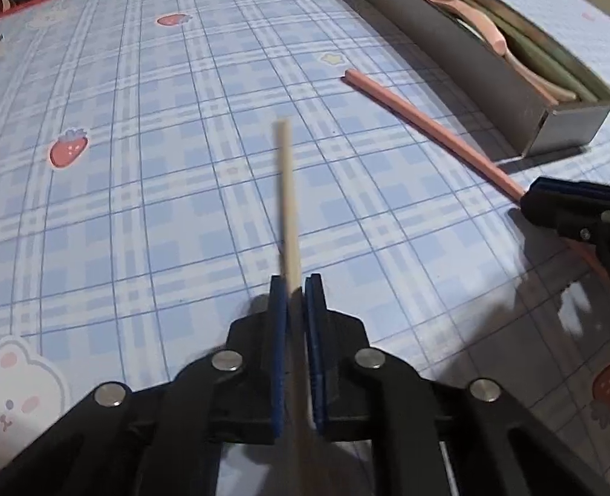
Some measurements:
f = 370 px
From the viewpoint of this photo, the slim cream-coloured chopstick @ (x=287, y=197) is 0.157 metres away.
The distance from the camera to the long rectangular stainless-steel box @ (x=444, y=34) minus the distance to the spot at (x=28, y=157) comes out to 0.041 metres.
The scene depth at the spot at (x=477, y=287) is 0.138 metres.
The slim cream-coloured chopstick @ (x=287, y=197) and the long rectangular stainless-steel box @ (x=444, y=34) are 0.161 metres apart.
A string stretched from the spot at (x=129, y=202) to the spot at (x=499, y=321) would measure 0.163 metres.
